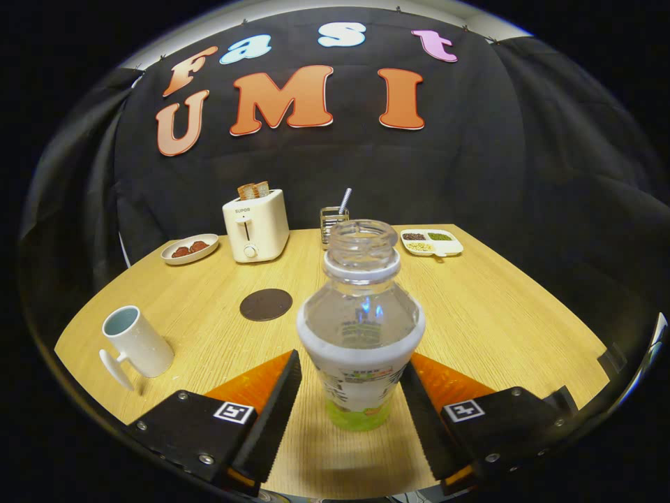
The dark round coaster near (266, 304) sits 13.9 in from the camera.
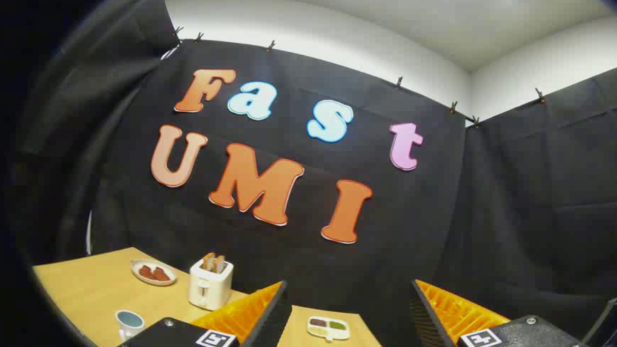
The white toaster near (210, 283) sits 24.2 in from the camera.
